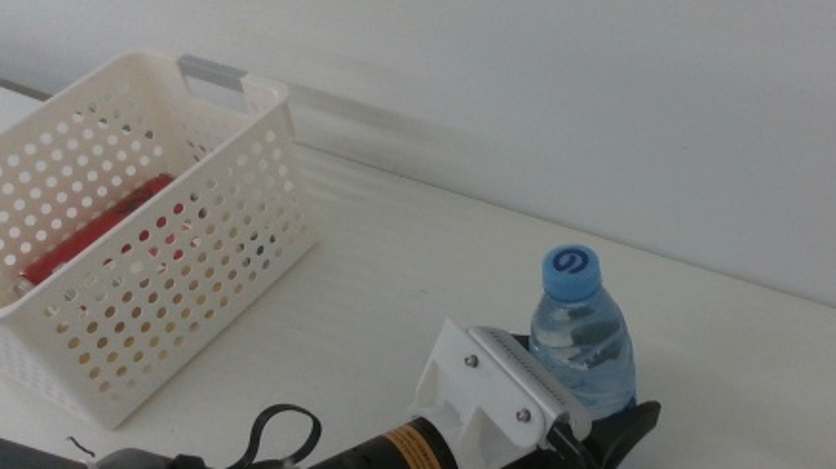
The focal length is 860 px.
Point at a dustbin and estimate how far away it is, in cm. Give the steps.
Position in the image: (233, 218)
Opposite edges: (29, 116), (225, 327)
Apparent size = √((225 - 29)² + (327 - 116)²) = 288 px
True size ≈ 21.1 cm
Distance = focal length × true size / apparent size = 860 × 21.1 / 288 = 63.0 cm
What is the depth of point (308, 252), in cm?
73.9
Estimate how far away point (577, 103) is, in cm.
65.4
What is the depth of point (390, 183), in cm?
79.7
